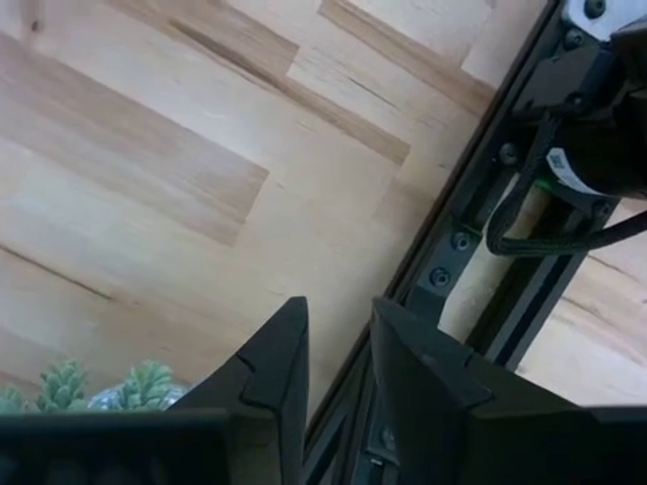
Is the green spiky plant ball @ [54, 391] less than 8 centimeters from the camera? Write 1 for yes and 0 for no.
0
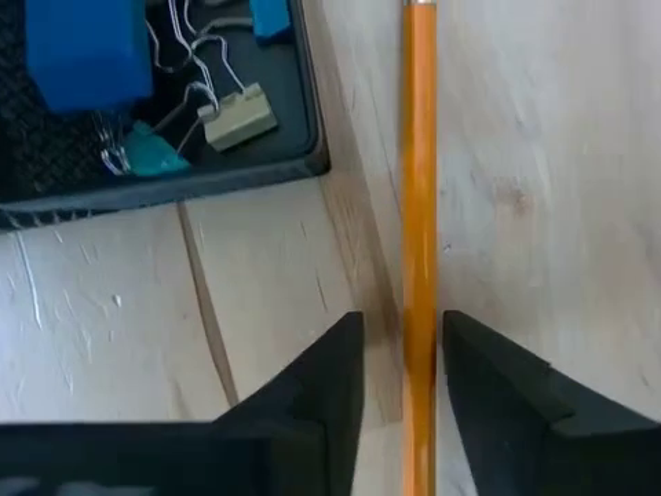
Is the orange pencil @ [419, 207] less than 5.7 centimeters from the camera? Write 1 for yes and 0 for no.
0
